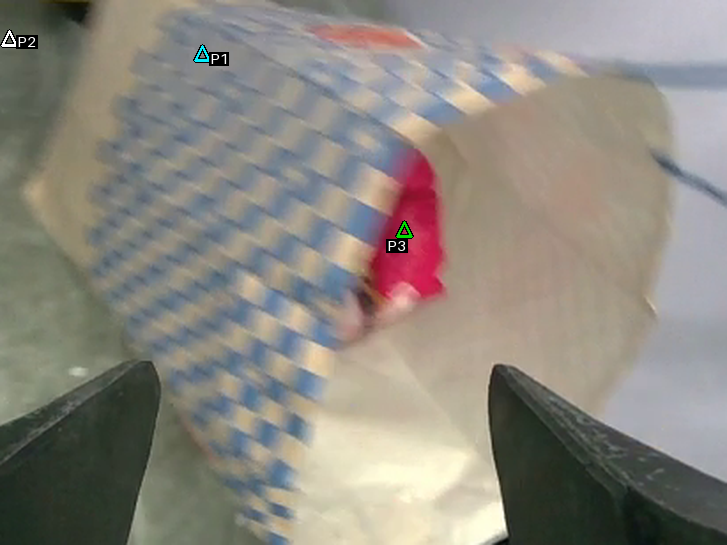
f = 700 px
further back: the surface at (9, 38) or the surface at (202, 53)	the surface at (9, 38)
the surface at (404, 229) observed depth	466 mm
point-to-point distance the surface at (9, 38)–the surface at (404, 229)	281 mm
